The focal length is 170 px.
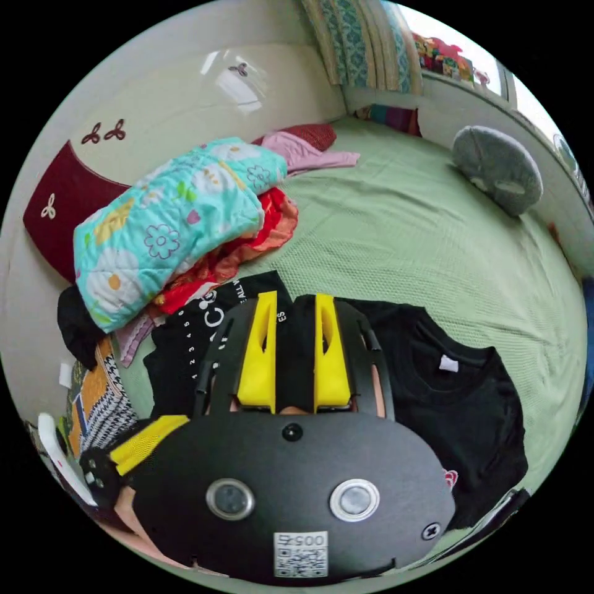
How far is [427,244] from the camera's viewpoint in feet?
0.984

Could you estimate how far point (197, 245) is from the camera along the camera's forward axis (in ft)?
0.901

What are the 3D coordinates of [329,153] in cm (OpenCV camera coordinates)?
(11.5, -55.0, 50.6)

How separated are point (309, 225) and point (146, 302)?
393mm

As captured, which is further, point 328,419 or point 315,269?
point 315,269

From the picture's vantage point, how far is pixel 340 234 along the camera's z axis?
0.356m

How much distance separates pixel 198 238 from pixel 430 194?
61.7 cm

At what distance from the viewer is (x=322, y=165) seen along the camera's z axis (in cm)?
48.1

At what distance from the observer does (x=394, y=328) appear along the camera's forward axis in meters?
0.238

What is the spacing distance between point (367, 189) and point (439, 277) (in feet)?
1.011

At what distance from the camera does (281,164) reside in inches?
14.64

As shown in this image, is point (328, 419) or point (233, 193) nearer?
point (328, 419)

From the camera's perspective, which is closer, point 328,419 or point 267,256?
point 328,419

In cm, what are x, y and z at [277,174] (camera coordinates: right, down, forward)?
(-5.3, -31.0, 36.3)

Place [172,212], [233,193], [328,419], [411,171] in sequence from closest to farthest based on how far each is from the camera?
[328,419]
[172,212]
[233,193]
[411,171]

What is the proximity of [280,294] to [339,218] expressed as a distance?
0.778 feet

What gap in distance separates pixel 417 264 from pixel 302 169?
18.89 inches

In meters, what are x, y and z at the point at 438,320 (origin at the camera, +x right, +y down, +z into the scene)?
(0.236, 0.035, 0.234)

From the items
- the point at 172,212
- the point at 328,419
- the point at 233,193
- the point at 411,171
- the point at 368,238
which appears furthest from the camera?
the point at 411,171

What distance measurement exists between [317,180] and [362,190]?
0.146m

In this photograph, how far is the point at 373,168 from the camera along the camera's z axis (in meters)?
0.452

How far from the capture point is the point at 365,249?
32.6 centimetres

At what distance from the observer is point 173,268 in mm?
267
